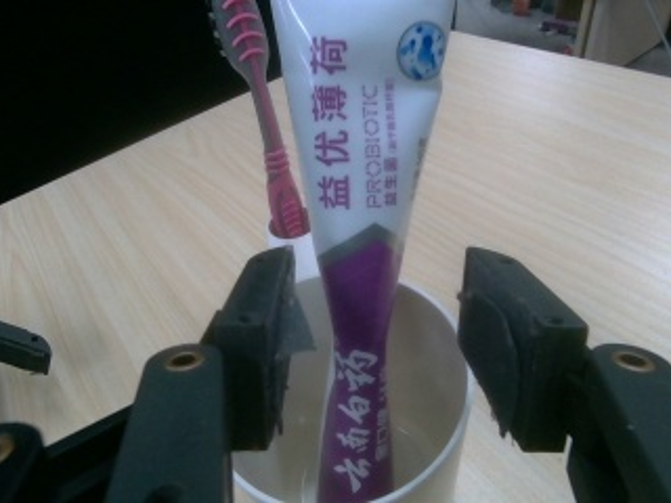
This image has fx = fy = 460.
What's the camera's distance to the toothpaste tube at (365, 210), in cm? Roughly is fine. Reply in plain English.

The camera is separated from the toothpaste tube at (365, 210) by 11 cm.

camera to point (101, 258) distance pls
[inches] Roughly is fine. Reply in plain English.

The estimated depth of point (101, 258) from the camera is 13 in.

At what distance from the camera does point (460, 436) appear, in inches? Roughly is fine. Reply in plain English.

The z-distance from the camera to point (460, 436) is 4 in.

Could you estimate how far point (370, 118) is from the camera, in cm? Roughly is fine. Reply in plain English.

The depth of point (370, 118) is 11 cm.

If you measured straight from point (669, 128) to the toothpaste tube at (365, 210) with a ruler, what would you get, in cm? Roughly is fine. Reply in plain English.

Point (669, 128) and the toothpaste tube at (365, 210) sit about 36 cm from each other.

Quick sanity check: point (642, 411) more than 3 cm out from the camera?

Yes

